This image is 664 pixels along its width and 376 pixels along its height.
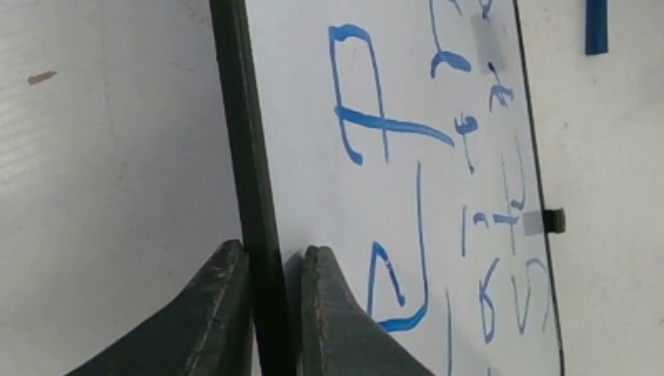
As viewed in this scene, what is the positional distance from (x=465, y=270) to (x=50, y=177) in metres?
0.179

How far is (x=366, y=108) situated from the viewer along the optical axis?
0.613 feet

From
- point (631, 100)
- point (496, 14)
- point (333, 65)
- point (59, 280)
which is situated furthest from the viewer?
point (631, 100)

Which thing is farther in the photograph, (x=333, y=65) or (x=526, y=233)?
(x=526, y=233)

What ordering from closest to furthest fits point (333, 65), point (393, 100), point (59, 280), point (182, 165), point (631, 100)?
point (333, 65) < point (393, 100) < point (59, 280) < point (182, 165) < point (631, 100)

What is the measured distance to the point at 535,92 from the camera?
0.435m

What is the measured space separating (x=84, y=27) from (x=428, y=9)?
0.158m

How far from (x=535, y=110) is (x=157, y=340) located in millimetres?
378

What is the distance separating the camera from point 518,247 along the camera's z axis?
342 millimetres

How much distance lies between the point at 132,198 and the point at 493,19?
188 mm

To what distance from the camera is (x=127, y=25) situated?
0.322 meters

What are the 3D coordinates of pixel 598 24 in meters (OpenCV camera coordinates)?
(0.165, -0.102, 0.451)

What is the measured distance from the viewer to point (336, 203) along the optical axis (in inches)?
6.44

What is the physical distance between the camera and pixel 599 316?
1.495ft

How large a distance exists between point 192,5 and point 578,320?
295mm

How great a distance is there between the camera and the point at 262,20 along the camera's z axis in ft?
0.463

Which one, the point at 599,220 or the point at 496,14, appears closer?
the point at 496,14

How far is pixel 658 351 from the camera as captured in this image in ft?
1.574

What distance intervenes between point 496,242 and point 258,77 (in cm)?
18.9

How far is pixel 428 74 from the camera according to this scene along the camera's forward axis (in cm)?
24.0

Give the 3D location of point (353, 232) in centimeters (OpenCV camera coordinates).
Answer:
(0.5, 1.0, 17.1)

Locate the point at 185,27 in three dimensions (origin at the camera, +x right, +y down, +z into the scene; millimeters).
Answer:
(-69, -76, 335)

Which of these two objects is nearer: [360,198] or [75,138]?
[360,198]
